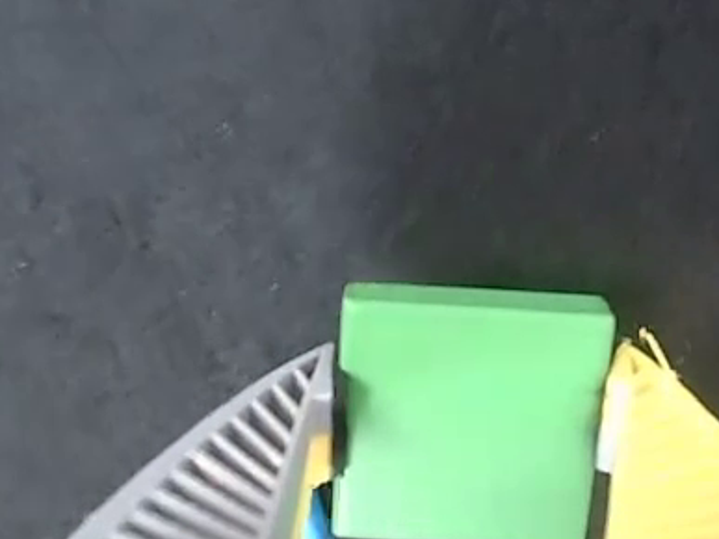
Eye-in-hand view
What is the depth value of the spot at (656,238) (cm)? 13.0
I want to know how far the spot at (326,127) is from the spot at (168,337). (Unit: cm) 4.5
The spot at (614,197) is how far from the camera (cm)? 12.8
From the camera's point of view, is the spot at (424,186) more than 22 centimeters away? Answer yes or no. No
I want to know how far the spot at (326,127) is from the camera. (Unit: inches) 5.0
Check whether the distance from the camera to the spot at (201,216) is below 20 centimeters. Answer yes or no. Yes
